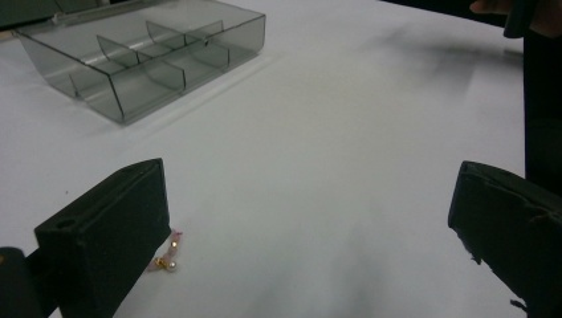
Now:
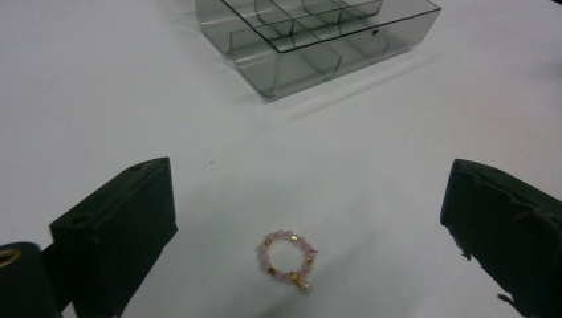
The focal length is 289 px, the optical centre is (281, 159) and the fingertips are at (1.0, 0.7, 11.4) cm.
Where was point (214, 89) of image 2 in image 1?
[66, 130]
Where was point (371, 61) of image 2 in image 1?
[223, 70]
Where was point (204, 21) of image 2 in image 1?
[47, 74]
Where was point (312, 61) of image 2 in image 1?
[162, 81]
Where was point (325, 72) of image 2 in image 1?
[178, 88]
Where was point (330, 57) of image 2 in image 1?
[176, 74]
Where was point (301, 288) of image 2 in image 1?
[167, 268]
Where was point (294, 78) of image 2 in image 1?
[148, 100]
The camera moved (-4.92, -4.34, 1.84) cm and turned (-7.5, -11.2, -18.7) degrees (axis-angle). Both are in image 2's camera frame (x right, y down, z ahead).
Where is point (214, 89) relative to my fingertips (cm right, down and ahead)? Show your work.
Same point in image 1: (66, 130)
Lens distortion: small
With the camera's turn undone = (66, 130) rotated by (7.5, 11.2, 18.7) degrees = (161, 43)
Disparity in x = 161 - 214 = -53 px
Pixels from centre = 161 - 281 = -120 px
Depth = (focal length · move right - pixels from centre · move ahead) / disparity = (289 · (-4.92) - (-120) · 1.84) / (-53) = (-1421.88 - (-220.8)) / (-53) = -1201.08 / (-53) = 22.7 cm
Right of the camera = (x - centre x) · depth / focal length = (214 - 281) · 22.7 / 289 = -5.3 cm
Down from the camera = (y - centre y) · depth / focal length = (89 - 159) · 22.7 / 289 = -5.5 cm
Offset = (right, down, depth) - fingertips = (-5.3, -5.5, 22.7) - (1.0, 0.7, 11.4) = (-6.3, -6.2, 11.3) cm
Would closing now pinch that exact spot? no
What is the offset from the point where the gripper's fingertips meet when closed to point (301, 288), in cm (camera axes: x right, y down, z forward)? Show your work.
Same point in image 1: (167, 268)
Lens distortion: small
With the camera's turn undone = (167, 268) rotated by (7.5, 11.2, 18.7) degrees = (210, 193)
Disparity in y = 193 - 288 = -95 px
Pixels from centre = 193 - 159 = 34 px
Depth = (focal length · move down - pixels from centre · move ahead) / disparity = (289 · (-4.34) - 34 · 1.84) / (-95) = (-1254.26 - 62.56) / (-95) = -1316.82 / (-95) = 13.9 cm
Right of the camera = (x - centre x) · depth / focal length = (301 - 281) · 13.9 / 289 = 1.0 cm
Down from the camera = (y - centre y) · depth / focal length = (288 - 159) · 13.9 / 289 = 6.2 cm
Offset = (right, down, depth) - fingertips = (1.0, 6.2, 13.9) - (1.0, 0.7, 11.4) = (0.0, 5.5, 2.5) cm
Would closing now pinch that exact spot? no
